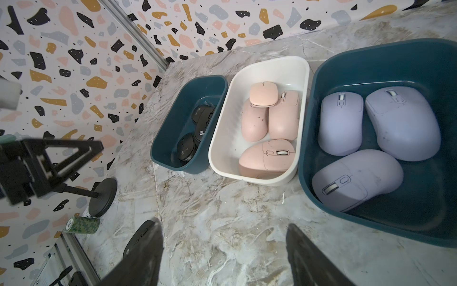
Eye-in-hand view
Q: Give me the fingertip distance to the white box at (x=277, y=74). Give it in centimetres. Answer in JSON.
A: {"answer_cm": 33.9}
